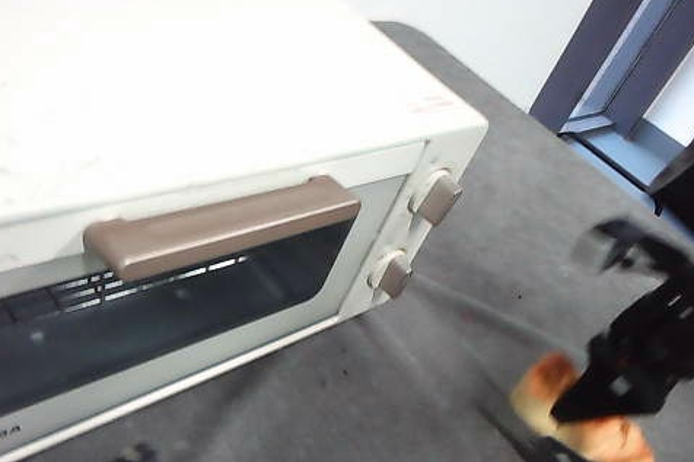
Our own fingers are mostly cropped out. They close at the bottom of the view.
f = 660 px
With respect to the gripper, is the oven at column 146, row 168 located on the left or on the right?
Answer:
left
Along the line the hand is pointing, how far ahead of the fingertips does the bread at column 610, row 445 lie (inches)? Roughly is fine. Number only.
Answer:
12
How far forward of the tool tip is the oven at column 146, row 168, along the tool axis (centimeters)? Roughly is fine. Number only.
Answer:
17
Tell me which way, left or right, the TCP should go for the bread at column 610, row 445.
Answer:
right
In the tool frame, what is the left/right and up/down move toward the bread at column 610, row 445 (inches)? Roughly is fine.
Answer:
right by 7, down by 8
